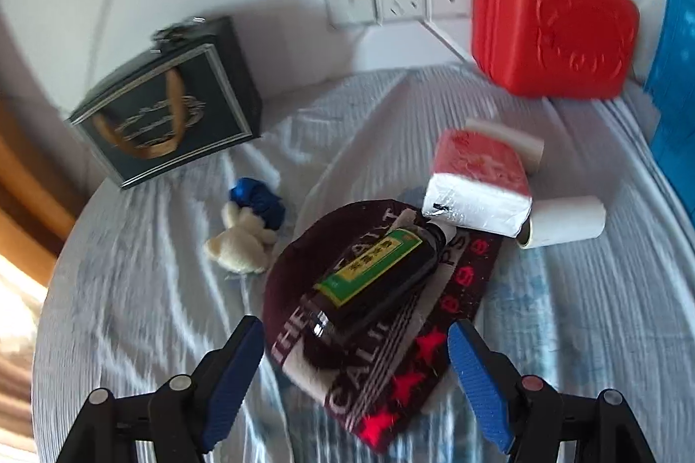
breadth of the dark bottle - 1.8 in
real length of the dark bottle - 5.8 in
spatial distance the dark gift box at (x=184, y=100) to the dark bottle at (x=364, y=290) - 13.0 in
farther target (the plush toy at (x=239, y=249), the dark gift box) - the dark gift box
